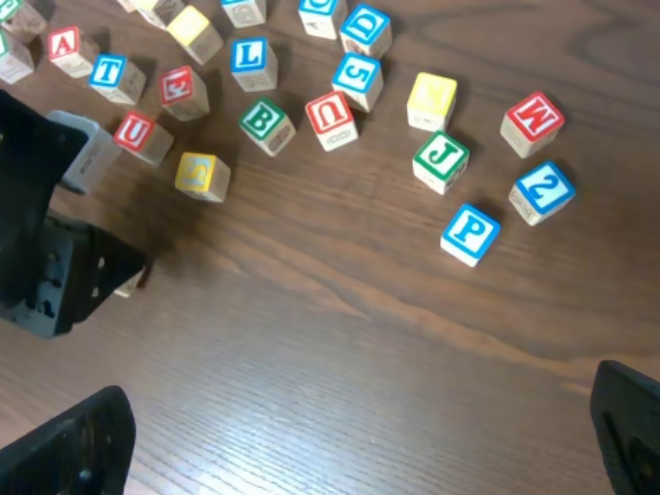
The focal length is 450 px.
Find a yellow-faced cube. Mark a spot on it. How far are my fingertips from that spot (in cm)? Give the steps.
Where the fingertips would meet: pixel (347, 413), depth ~ 9.5 cm
Yellow-faced cube: pixel (431, 102), depth ~ 33.4 cm
Ahead = object depth - fingertip depth = 33.4 - 9.5 = 23.9 cm
Right of the fingertips ~ 6.2 cm
Down from the fingertips ~ -14.3 cm
Total distance = sqrt(ahead**2 + right**2 + down**2) = sqrt(23.9**2 + 6.2**2 + (-14.3)**2) = 28.5 cm
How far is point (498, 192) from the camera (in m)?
0.342
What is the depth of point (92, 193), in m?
0.403
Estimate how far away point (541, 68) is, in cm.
35.6
